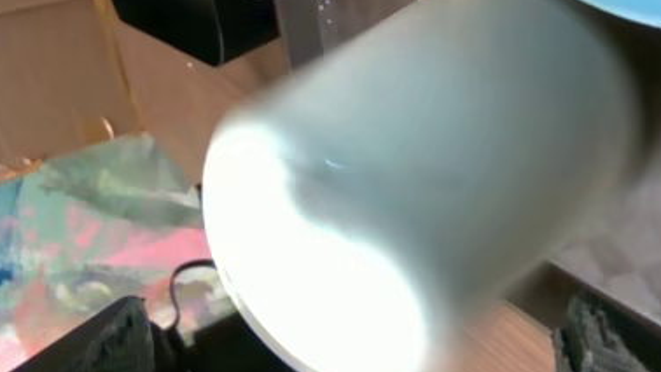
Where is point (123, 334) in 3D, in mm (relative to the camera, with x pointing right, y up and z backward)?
(-30, -21, -85)

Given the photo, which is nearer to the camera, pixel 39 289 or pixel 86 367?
pixel 86 367

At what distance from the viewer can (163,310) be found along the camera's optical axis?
1.032 meters

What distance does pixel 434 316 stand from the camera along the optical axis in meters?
0.099

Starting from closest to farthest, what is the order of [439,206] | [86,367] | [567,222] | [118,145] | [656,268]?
[86,367] < [439,206] < [567,222] < [656,268] < [118,145]

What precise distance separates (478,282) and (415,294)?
1.4 centimetres

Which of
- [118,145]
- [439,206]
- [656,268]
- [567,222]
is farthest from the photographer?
[118,145]

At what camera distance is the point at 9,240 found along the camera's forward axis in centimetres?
86.1

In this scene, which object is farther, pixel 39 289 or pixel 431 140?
pixel 39 289

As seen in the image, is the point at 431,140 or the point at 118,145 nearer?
the point at 431,140

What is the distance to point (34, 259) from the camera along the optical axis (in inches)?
35.04

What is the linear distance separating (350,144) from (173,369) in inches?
12.59

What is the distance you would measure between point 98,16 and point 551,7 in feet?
2.523

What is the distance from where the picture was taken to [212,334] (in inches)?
15.75

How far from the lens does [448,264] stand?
10.1cm

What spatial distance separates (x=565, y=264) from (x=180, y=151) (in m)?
0.553

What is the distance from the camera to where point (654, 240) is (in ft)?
0.487

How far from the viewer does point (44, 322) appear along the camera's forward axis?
93.6cm

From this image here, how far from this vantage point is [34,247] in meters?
0.883

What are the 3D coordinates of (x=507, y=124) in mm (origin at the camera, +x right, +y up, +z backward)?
(35, 12, -111)

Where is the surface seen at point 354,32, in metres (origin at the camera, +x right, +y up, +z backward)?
(0.010, 0.066, -0.239)

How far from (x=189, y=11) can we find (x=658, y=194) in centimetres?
37.5

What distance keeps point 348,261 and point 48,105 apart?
80.5cm
